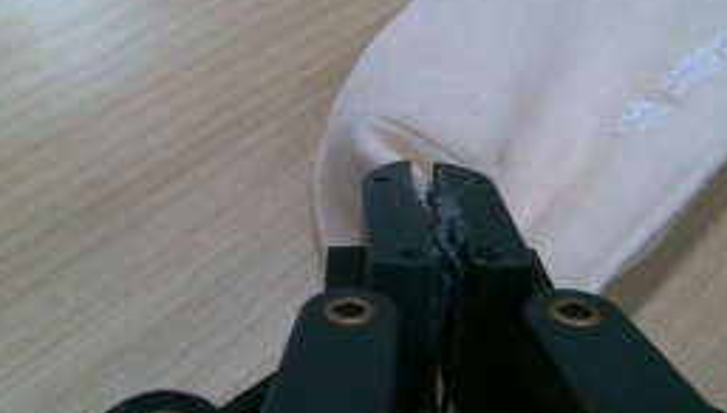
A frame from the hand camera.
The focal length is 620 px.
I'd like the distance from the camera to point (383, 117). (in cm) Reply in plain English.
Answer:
Relative to the camera, point (383, 117) sits at a depth of 11.3 cm.
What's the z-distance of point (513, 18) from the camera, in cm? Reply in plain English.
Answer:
From the viewpoint of this photo, point (513, 18) is 13.7 cm away.
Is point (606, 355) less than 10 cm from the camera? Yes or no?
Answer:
yes
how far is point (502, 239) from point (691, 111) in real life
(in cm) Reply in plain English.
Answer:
Measured point to point, point (691, 111) and point (502, 239) are 6.9 cm apart.
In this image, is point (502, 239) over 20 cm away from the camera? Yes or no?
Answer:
no
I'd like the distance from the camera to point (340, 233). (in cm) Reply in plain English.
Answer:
The camera is separated from point (340, 233) by 11.9 cm.
